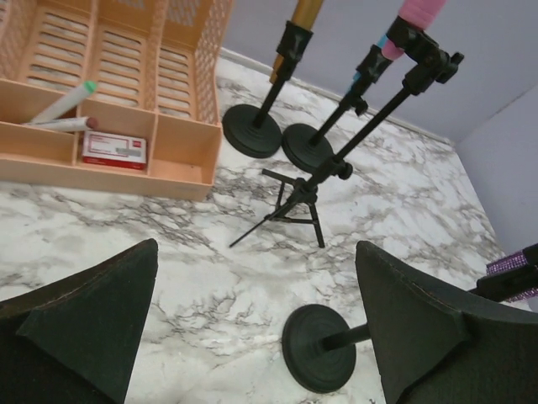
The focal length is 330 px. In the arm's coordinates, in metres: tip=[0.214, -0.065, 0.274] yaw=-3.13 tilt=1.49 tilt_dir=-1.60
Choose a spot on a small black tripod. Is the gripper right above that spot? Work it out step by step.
Small black tripod: pixel (435, 65)
Where the gripper would land: (150, 352)
Error right in the image ≈ 0.145 m
Error up in the image ≈ 0.188 m
Image right, in the arm's axes = (cos(yaw), sin(yaw)) = (cos(-3.13), sin(-3.13)) = (-1.000, -0.012)
Image up, in the arm's axes = (-sin(yaw), cos(yaw)) = (0.012, -1.000)
Move = error right × image right + error up × image up = 0.145 × (-1.000, -0.012) + 0.188 × (0.012, -1.000) = (-0.143, -0.190) m
Target = tip + move = (0.214, -0.065) + (-0.143, -0.190) = (0.071, -0.255) m
Distance to move = √((-0.143)² + (-0.190)²) = 0.238 m
Lined up (within 0.02 m)? 0.238 ≥ 0.02, so no
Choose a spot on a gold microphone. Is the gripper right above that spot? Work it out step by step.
Gold microphone: pixel (305, 21)
Where the gripper would land: (150, 352)
Error right in the image ≈ 0.094 m
Error up in the image ≈ 0.403 m
Image right, in the arm's axes = (cos(yaw), sin(yaw)) = (cos(-3.13), sin(-3.13)) = (-1.000, -0.012)
Image up, in the arm's axes = (-sin(yaw), cos(yaw)) = (0.012, -1.000)
Move = error right × image right + error up × image up = 0.094 × (-1.000, -0.012) + 0.403 × (0.012, -1.000) = (-0.089, -0.404) m
Target = tip + move = (0.214, -0.065) + (-0.089, -0.404) = (0.125, -0.469) m
Distance to move = √((-0.089)² + (-0.404)²) = 0.414 m
Lined up (within 0.02 m)? 0.414 ≥ 0.02, so no
